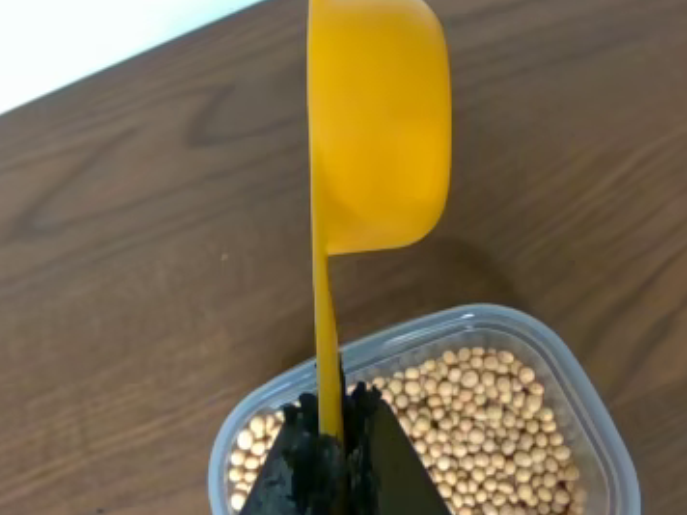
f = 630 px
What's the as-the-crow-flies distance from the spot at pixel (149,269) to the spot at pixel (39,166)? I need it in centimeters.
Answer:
13 cm
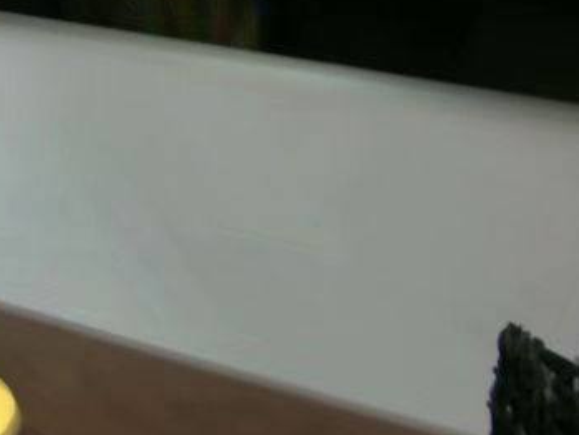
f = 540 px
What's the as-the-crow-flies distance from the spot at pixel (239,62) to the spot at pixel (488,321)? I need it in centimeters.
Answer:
40 cm
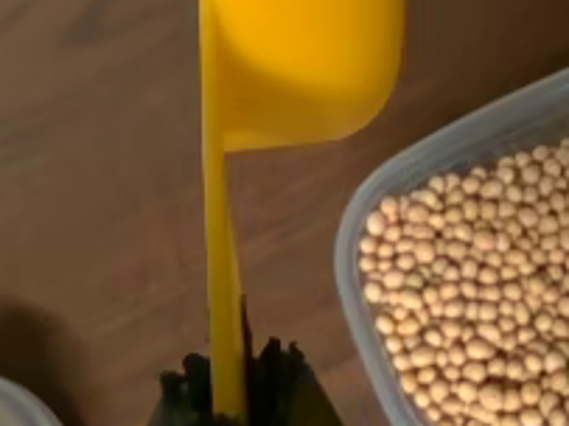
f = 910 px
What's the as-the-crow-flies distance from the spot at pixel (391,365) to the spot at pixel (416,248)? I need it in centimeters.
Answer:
4 cm
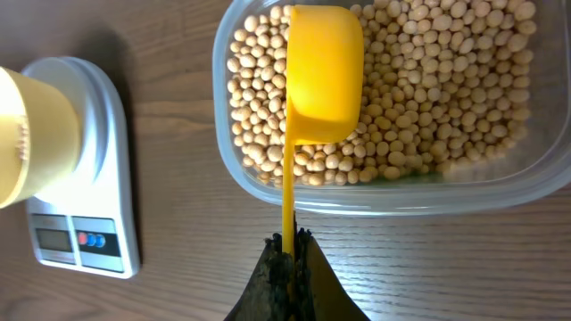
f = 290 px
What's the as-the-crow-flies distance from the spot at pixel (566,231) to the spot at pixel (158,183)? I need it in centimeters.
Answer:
30 cm
